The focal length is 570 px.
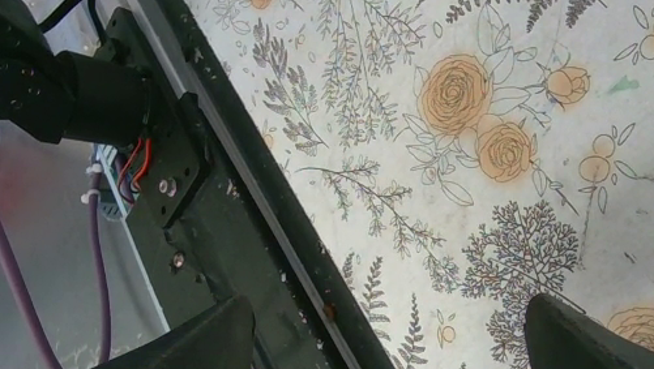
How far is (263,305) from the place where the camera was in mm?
358

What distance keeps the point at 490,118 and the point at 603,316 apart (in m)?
0.103

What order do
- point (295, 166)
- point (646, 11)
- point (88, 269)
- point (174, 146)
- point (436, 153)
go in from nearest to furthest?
point (646, 11)
point (436, 153)
point (295, 166)
point (174, 146)
point (88, 269)

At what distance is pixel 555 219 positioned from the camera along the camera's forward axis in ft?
0.763

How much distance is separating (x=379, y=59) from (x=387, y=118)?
0.110 ft

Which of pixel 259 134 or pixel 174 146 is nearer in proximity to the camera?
pixel 259 134

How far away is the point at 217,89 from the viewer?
0.421 meters

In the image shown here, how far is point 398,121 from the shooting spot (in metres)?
0.299

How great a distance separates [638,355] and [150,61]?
0.444 meters

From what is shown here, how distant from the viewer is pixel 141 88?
17.72 inches

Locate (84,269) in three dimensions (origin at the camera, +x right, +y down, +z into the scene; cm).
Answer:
(-21.9, 7.8, 53.4)

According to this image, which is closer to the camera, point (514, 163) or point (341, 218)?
point (514, 163)

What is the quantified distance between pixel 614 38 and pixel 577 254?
9.0cm

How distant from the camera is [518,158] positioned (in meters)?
0.248

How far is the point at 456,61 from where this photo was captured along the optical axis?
0.277 m

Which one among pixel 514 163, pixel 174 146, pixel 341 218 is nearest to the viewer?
pixel 514 163

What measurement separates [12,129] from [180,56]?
0.344 m

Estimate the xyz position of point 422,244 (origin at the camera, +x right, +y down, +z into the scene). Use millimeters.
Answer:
(48, 30, 280)

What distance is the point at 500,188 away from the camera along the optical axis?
0.253 meters

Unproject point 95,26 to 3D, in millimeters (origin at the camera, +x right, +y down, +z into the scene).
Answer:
(-205, -140, 546)

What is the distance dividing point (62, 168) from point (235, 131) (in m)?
0.269

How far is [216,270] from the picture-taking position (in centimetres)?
39.4

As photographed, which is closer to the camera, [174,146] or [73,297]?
[174,146]
